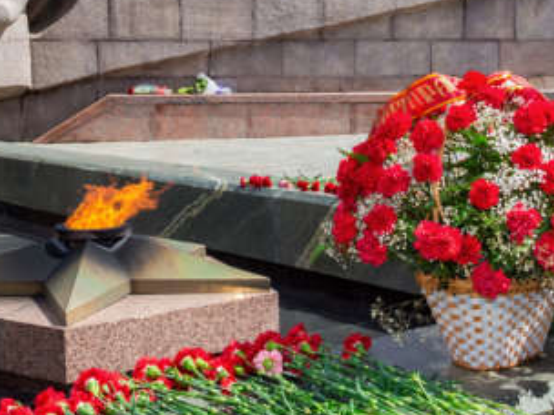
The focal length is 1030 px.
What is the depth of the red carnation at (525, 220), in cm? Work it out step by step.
Endpoints: (520, 202), (520, 244)
True span ~ 11.2 cm
Apparent span = 244 - 202 = 42 px
Depth = focal length * true span / apparent span = 1030 * 11.2 / 42 = 274.7 cm
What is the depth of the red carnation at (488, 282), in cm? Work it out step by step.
Endpoints: (472, 272), (508, 292)
True span ~ 11.2 cm
Apparent span = sqrt((508 - 472)**2 + (292 - 272)**2) = 41 px
Depth = focal length * true span / apparent span = 1030 * 11.2 / 41 = 281.4 cm
